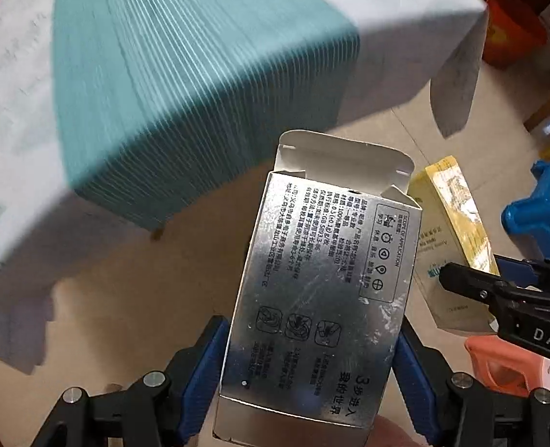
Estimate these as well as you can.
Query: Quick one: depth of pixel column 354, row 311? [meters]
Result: 0.095
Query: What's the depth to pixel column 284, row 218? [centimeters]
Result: 10.4
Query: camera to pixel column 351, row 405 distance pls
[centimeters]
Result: 8.8
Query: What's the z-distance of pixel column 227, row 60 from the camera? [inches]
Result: 6.9
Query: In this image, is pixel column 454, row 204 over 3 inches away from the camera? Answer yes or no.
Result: yes
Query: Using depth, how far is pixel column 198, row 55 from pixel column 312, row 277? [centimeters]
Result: 16.8
